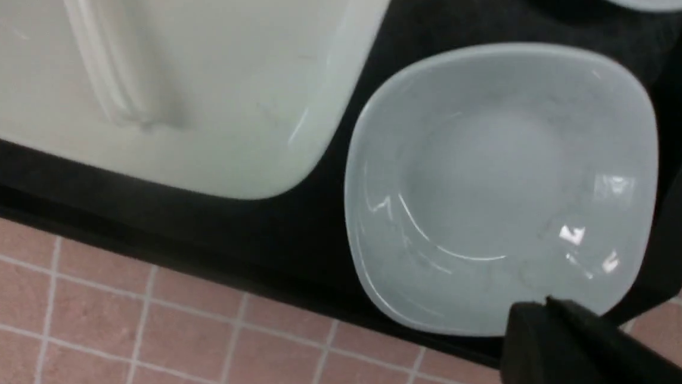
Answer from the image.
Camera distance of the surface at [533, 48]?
about 21.1 centimetres
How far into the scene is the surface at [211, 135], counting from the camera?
about 24.8 centimetres
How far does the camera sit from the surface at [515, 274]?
about 25.6 centimetres
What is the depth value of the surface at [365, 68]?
about 24.1 centimetres
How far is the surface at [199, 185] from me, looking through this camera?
about 24.1 centimetres
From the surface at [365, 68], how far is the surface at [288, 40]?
about 3.6 centimetres
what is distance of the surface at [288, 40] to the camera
about 23.7 centimetres
